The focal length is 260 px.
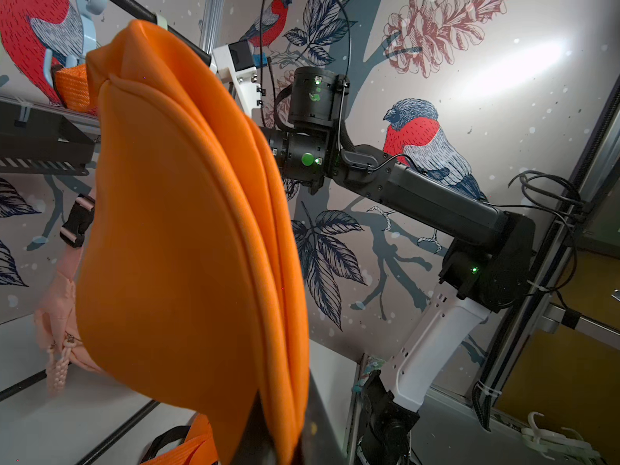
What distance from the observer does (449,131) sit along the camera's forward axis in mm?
644

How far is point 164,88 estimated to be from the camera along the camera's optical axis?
73mm

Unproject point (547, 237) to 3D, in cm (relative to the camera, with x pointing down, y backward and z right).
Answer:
(0.9, -63.6, 52.2)

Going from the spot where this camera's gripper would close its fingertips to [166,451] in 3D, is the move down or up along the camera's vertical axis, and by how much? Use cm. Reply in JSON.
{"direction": "down", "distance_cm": 26.4}

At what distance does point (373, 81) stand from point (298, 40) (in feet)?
0.76

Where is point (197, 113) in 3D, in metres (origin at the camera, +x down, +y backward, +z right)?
(-0.032, -0.071, -0.032)

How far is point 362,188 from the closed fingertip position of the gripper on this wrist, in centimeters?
26.8

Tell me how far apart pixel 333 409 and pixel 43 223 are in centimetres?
76.1

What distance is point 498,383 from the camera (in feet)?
2.30

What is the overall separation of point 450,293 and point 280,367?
42.4 centimetres

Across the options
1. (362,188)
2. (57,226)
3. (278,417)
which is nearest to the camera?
(278,417)

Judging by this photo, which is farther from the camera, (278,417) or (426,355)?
(426,355)

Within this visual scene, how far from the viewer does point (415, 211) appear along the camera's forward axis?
1.168 feet

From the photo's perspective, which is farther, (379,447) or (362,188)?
(379,447)

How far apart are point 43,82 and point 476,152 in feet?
3.09

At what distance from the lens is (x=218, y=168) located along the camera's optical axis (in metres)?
0.07

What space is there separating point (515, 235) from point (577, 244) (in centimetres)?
37.8

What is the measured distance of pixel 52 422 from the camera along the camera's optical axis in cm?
36.9

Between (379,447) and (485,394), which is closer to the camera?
(379,447)

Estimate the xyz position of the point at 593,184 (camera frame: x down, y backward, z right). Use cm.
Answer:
(-9.1, -58.5, 56.5)

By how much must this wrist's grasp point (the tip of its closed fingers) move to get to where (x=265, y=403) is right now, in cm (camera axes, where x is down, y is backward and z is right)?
(-1.1, 3.4, -0.1)

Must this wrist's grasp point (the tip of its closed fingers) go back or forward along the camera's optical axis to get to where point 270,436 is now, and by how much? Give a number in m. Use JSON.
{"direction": "back", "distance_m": 0.032}

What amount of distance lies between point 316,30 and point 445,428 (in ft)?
3.13

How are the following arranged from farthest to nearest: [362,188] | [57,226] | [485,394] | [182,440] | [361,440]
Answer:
[485,394] → [57,226] → [361,440] → [182,440] → [362,188]

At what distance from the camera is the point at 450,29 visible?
0.60 m

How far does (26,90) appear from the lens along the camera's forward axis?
1.474 ft

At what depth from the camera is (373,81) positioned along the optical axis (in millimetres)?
653
